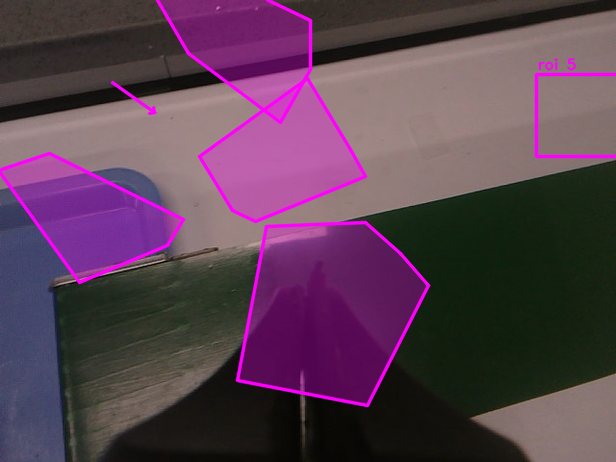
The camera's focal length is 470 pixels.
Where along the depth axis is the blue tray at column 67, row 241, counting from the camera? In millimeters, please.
About 393 mm.

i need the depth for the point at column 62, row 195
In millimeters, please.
About 380 mm.

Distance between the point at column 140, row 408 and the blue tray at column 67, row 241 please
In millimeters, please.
About 167 mm.

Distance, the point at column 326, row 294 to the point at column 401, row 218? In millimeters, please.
About 249 mm.

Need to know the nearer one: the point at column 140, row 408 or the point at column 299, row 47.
The point at column 140, row 408.

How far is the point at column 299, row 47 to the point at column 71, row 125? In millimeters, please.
About 224 mm.

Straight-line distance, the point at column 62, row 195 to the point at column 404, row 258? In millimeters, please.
About 273 mm.

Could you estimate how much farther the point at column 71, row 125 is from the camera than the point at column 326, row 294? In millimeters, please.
About 322 mm.

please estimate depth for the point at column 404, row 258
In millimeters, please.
About 343 mm.

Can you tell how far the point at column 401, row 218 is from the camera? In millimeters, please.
About 353 mm.

